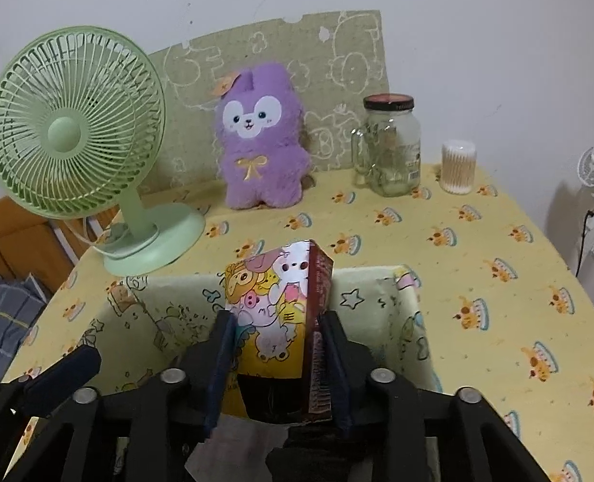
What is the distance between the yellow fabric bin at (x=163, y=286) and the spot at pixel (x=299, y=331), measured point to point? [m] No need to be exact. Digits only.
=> 0.12
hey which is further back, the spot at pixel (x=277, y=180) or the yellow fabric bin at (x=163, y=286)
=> spot at pixel (x=277, y=180)
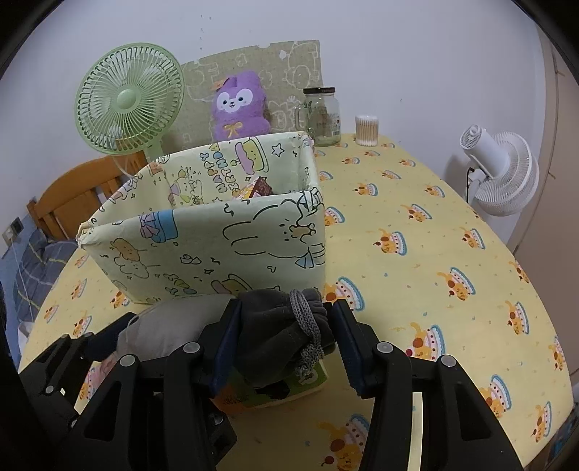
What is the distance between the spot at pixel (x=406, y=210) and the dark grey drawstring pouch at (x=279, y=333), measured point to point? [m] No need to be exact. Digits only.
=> 0.24
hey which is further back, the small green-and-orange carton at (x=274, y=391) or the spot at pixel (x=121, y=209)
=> spot at pixel (x=121, y=209)
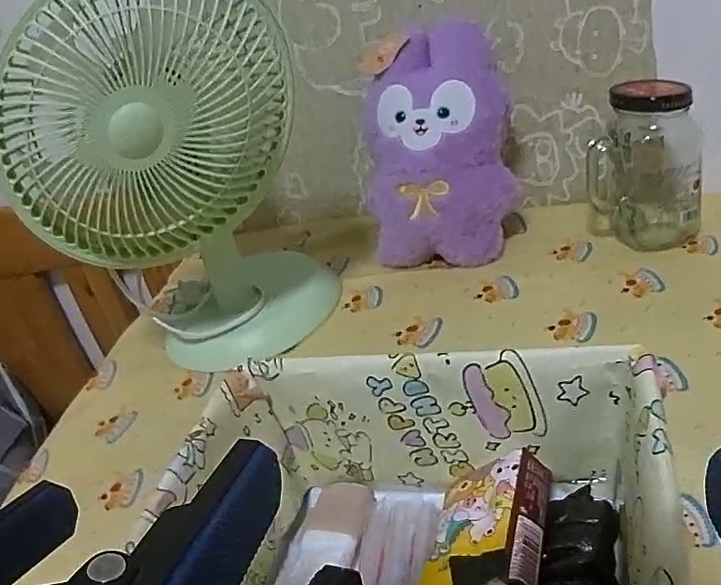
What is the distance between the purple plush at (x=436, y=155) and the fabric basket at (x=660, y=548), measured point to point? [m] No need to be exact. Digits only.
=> 0.39
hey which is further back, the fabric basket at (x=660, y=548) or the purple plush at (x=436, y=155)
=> purple plush
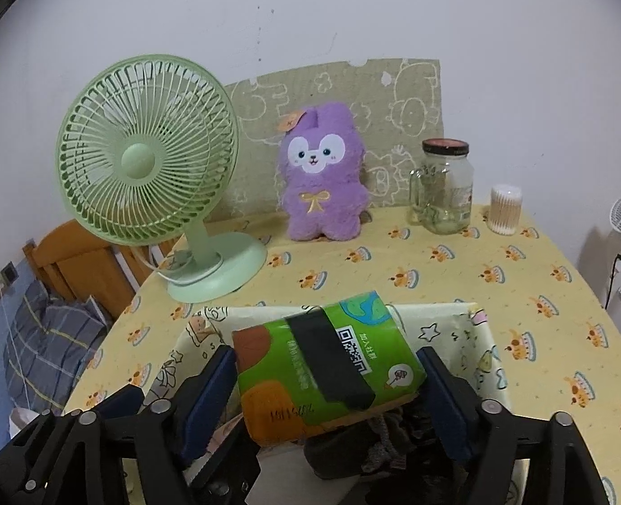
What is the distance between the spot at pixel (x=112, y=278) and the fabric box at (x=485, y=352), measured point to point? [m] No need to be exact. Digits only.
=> 0.92
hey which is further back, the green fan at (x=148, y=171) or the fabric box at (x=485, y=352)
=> green fan
